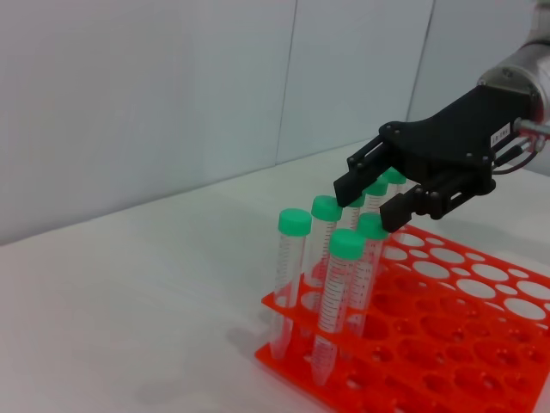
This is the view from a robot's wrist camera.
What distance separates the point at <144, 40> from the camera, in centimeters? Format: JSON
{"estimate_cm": 51.3}
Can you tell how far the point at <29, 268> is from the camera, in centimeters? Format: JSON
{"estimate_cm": 43.7}
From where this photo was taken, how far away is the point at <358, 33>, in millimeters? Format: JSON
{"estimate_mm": 781}
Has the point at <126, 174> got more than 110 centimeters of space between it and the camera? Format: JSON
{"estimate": false}
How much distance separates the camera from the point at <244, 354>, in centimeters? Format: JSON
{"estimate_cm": 37.3}
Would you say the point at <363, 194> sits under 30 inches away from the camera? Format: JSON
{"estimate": true}
